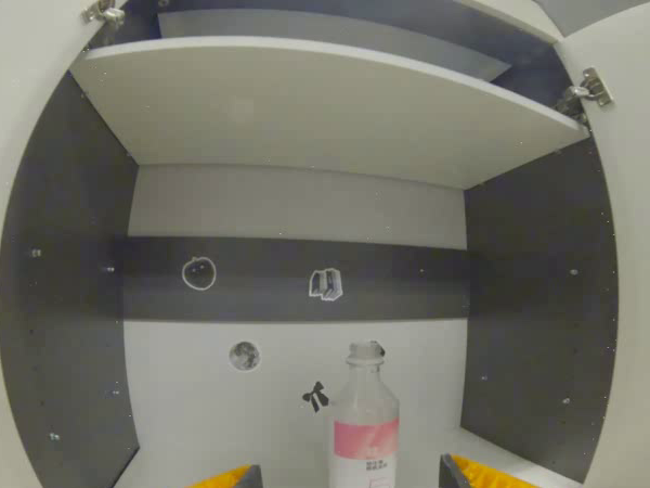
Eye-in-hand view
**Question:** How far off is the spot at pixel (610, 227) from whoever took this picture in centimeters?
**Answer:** 27.1 cm

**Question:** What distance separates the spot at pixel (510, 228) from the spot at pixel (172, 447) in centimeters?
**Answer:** 58.9 cm

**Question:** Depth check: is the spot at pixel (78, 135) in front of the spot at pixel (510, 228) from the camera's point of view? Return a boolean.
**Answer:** true

